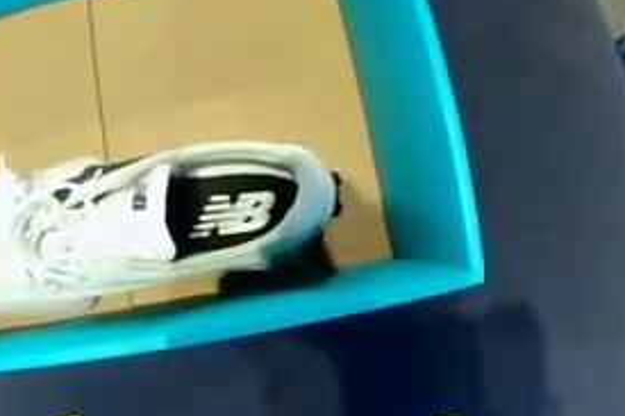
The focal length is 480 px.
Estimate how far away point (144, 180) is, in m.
0.258
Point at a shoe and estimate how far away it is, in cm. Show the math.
Pixel: (64, 235)
Endpoints: (132, 160), (145, 284)
Apparent size = sqrt((145 - 132)^2 + (284 - 160)^2) = 125 px
Real size ≈ 7.2 cm
Depth = focal length * real size / apparent size = 480 * 7.2 / 125 = 27.6 cm
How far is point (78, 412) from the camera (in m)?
0.368
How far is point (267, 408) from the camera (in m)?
0.375
